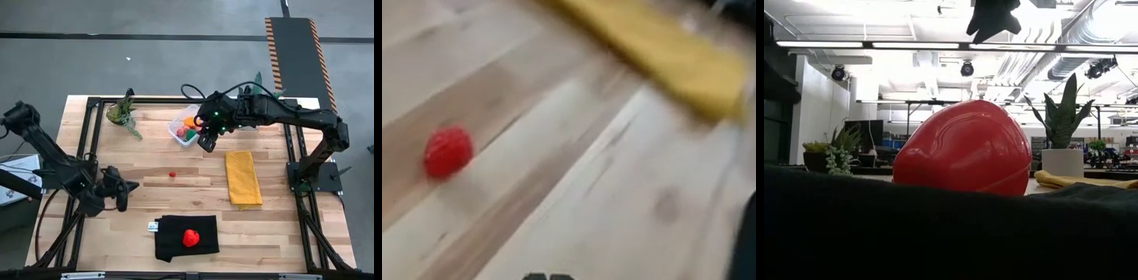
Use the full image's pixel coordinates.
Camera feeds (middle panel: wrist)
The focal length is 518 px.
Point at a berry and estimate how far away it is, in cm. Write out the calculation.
Location: (448, 155)
Edge pixels: (425, 173), (466, 132)
Size in the image = sqrt((466 - 425)^2 + (173 - 132)^2) = 58 px
Real size ≈ 3.0 cm
Distance = focal length * real size / size in the image = 518 * 3.0 / 58 = 26.8 cm
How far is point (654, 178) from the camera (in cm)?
34.7
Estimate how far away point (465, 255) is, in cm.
24.2
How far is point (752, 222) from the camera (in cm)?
35.4
